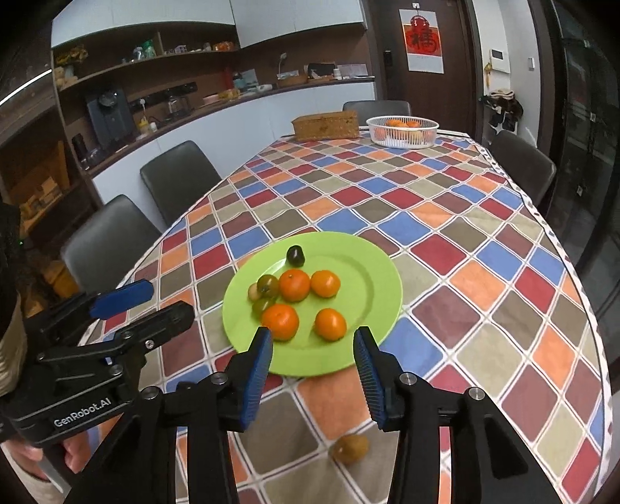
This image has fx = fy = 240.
From where this photo was taken, how far away is the brown kiwi located at x=349, y=447? Reply in plain English.
The camera is 5.4 in from the brown kiwi located at x=349, y=447.

From where this photo was taken, how far away is pixel x=136, y=335? Reply in plain English.
The camera is 3.8 in from pixel x=136, y=335.

From where this photo was taken, how far away is pixel x=352, y=118? Reply in plain English.
The camera is 31.3 in from pixel x=352, y=118.

From where this photo was taken, how far away is pixel x=280, y=154? Reply in plain English.
The camera is 32.0 in from pixel x=280, y=154.

From where this photo was taken, how far away is pixel x=207, y=356? Reply in plain English.
The camera is 9.9 in from pixel x=207, y=356.

From where this photo was taken, how far away is pixel x=227, y=408? Reply in plain English.
The camera is 2.5 in from pixel x=227, y=408.

Depth estimate for pixel x=368, y=203, please. Reply in plain English.
I'd say 17.5 in.

